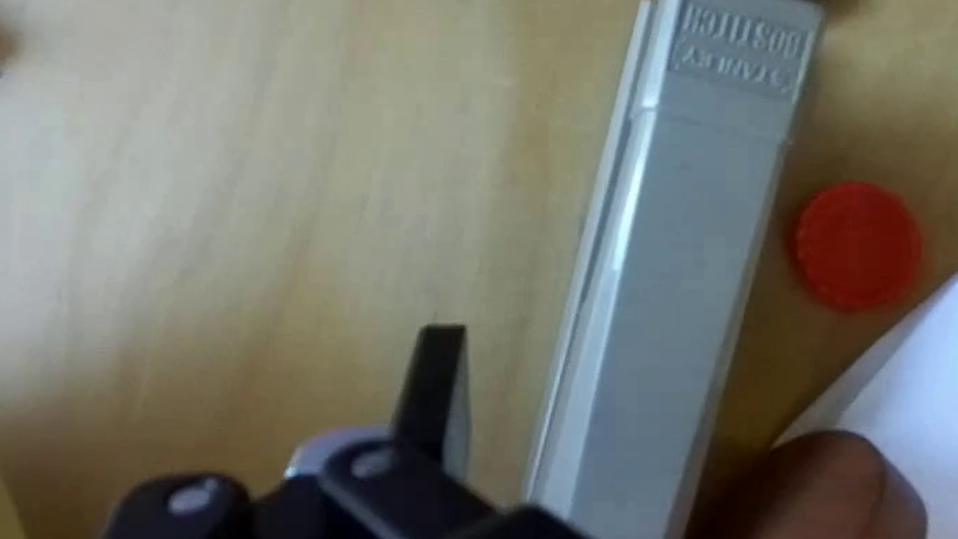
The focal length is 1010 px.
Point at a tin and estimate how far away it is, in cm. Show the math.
Pixel: (824, 506)
Edges: (711, 504), (923, 507)
Size in pixels = √((923 − 711)² + (507 − 504)²) = 212 px
Actual size ≈ 4.8 cm
Distance = focal length × actual size ÷ size in pixels = 1010 × 4.8 ÷ 212 = 22.9 cm
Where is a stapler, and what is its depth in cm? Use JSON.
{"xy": [680, 239], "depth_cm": 19.1}
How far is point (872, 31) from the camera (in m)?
0.270
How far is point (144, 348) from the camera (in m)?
0.246
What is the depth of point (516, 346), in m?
0.252
